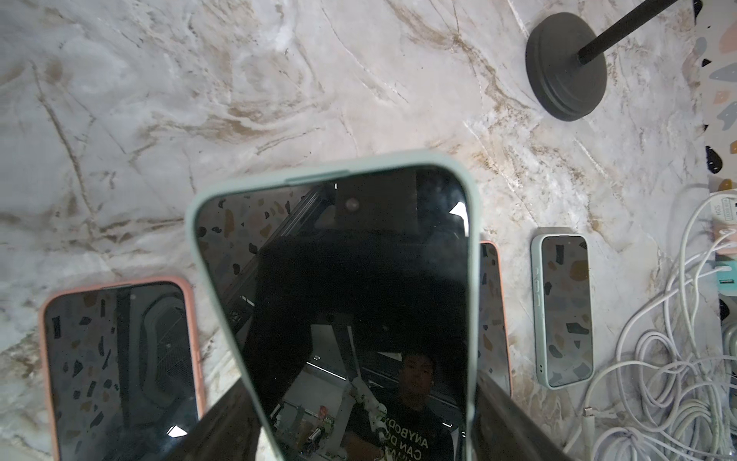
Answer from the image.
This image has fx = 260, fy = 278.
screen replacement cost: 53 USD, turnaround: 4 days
**Question:** Estimate the real-world distance between the counter near (279, 100) and point (113, 195). (Unit: cm)
**Answer:** 12.6 cm

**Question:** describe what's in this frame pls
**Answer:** A pale mint-edged phone is held close to the camera above a marbled surface with pink-edged phones, a smaller mint-edged device, a dark round stand base and a pile of white cables.

**Question:** What's the depth to point (113, 195)? (Unit: cm)
**Answer:** 16.6 cm

**Question:** How far is the counter near (279, 100) from me, looking through this camera? (Unit: cm)
**Answer:** 20.2 cm

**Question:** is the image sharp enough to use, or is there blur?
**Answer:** It's usable, but the nearest parts look a bit soft and there are reflections on the dark glass.

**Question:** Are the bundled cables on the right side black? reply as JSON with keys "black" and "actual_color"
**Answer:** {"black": false, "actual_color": "white"}

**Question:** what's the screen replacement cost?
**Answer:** 53 USD

